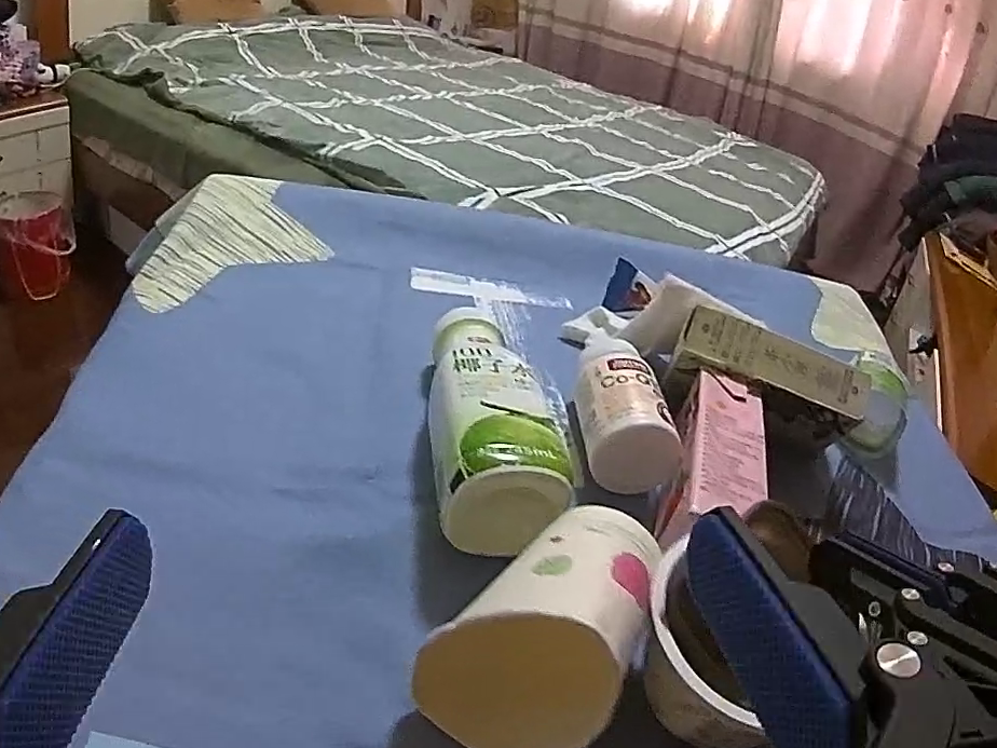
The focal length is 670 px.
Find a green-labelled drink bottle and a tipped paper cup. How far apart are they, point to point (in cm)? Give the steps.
Green-labelled drink bottle: pixel (495, 440), depth ≈ 26.4 cm
Tipped paper cup: pixel (542, 651), depth ≈ 17.2 cm
Gap across the image ≈ 4.8 cm
Depth gap = 26.4 − 17.2 = 9.2 cm
Distance = √(gap across the image² + depth gap²) = √(4.8² + 9.2²) = 10.4 cm
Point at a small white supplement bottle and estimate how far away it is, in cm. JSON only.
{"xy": [624, 413], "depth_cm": 30.9}
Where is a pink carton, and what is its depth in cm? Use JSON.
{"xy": [723, 452], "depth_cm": 28.0}
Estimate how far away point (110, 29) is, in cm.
197.2
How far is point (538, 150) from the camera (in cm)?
151.4
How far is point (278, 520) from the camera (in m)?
0.280
